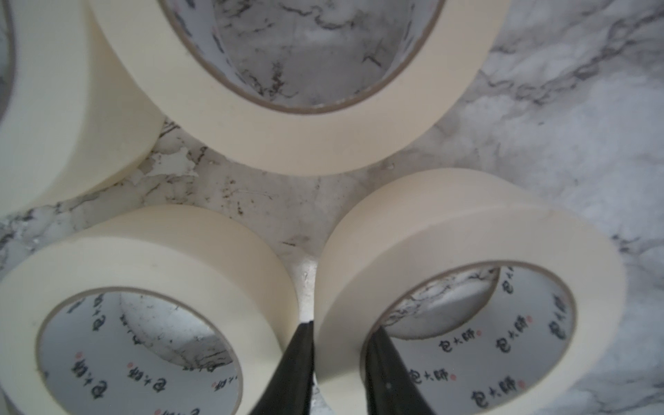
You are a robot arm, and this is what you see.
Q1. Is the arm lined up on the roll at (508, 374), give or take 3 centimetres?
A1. No.

